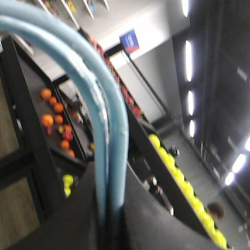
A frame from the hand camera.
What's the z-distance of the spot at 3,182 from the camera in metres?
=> 1.62
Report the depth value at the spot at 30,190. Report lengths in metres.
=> 1.35
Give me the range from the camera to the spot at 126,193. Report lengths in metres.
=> 0.09
